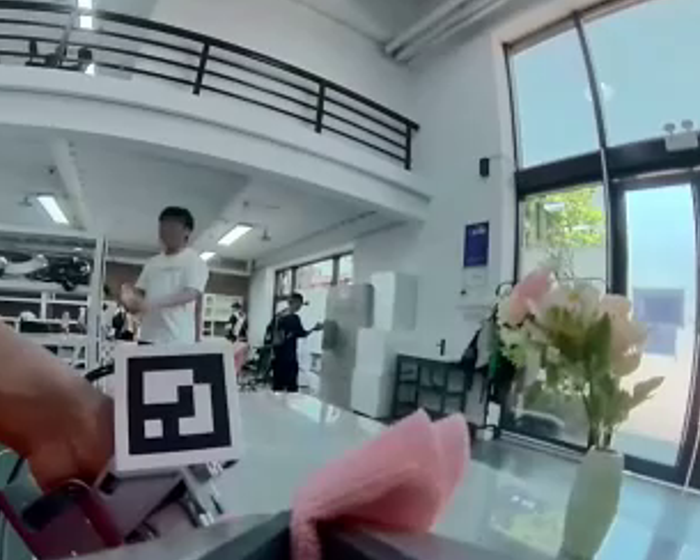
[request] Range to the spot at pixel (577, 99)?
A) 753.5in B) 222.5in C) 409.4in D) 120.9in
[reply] D
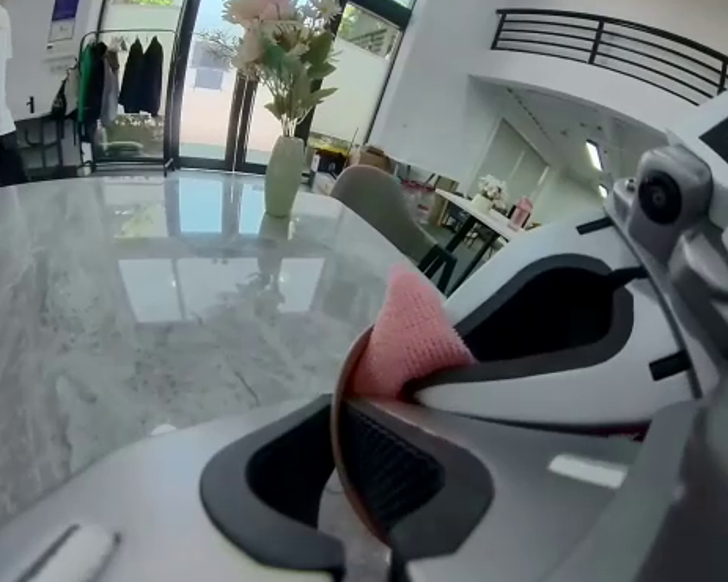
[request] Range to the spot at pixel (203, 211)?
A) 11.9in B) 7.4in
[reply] A
